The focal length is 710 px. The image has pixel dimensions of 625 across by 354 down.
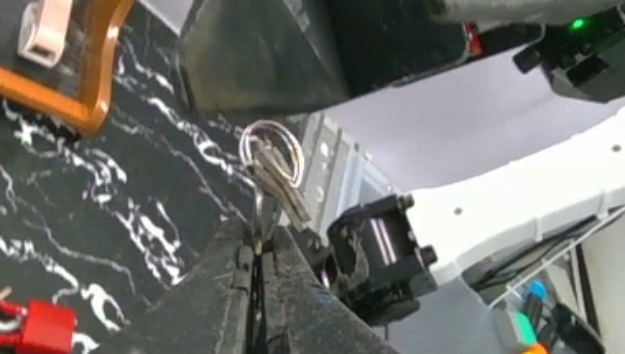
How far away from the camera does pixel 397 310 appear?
1.863ft

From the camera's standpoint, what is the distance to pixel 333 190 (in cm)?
78.6

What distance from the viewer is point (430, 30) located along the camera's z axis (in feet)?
0.670

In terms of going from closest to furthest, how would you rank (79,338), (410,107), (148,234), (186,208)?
(79,338)
(148,234)
(186,208)
(410,107)

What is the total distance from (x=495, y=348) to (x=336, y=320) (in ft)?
2.704

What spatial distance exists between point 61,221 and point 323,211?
30.5 centimetres

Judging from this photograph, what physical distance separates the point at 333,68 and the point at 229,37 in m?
0.049

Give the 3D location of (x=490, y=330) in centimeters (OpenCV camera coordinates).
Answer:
(21.4, 18.4, 88.0)

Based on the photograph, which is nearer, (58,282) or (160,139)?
(58,282)

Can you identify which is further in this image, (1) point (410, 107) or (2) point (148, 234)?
(1) point (410, 107)

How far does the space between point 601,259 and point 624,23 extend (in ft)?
11.081

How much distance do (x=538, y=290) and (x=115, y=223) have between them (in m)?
0.660

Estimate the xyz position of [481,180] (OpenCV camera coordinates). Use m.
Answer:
(0.126, 0.002, 0.545)

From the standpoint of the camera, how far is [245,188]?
687 millimetres

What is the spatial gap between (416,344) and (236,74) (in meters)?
0.632

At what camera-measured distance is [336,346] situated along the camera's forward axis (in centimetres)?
8.2

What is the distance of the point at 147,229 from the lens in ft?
1.863

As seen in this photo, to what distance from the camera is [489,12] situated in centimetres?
13.4

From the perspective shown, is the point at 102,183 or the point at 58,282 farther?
the point at 102,183

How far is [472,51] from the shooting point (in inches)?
8.10

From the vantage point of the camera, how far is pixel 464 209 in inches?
21.30

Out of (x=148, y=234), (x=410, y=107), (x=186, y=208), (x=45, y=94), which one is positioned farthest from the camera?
(x=410, y=107)

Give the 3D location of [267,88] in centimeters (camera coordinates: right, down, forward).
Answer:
(-1.1, -2.2, 17.1)
